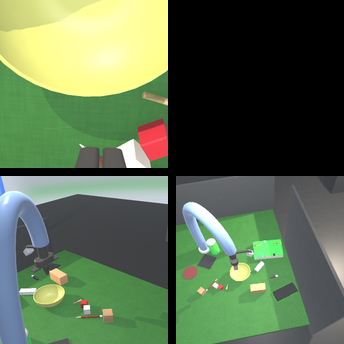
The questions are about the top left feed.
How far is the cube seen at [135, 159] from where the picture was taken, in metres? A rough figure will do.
0.30 m, roughly.
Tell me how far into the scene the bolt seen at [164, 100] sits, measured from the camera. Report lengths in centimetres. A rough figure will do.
That's 28 cm.
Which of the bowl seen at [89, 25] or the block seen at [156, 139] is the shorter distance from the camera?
The bowl, it seems.
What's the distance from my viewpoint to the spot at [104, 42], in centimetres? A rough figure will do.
About 24 cm.
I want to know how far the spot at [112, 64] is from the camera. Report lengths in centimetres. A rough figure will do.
About 24 cm from the camera.
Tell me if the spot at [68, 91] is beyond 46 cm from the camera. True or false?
False
